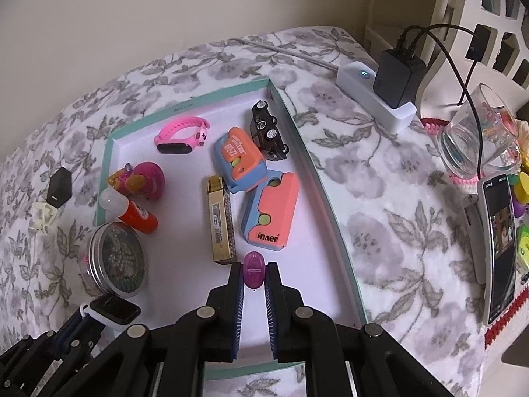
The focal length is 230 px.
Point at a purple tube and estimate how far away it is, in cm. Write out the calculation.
Position in the image: (254, 264)
Edge pixels: (253, 251), (253, 289)
Span in pixels = 289 - 251 = 38 px
Actual span ≈ 2.1 cm
Depth = focal length × actual span / span in pixels = 230 × 2.1 / 38 = 12.7 cm
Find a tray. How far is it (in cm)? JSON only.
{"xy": [313, 264], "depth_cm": 19.0}
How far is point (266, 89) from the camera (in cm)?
26.3
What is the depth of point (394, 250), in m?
0.184
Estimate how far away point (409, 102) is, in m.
0.212
